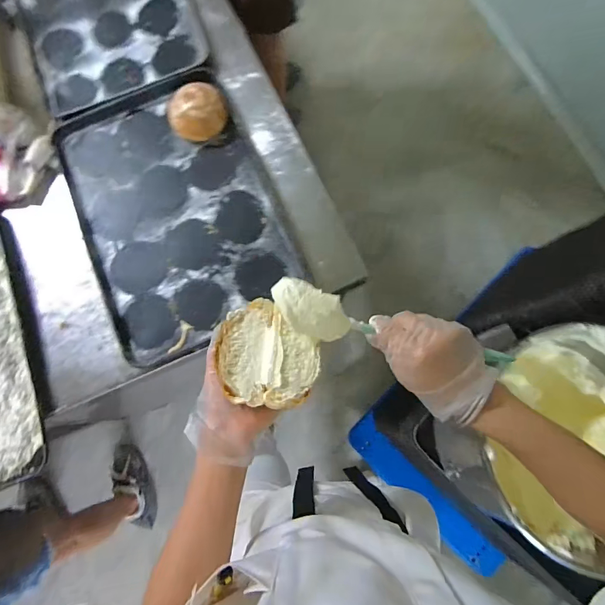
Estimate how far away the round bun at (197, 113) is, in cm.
82.7
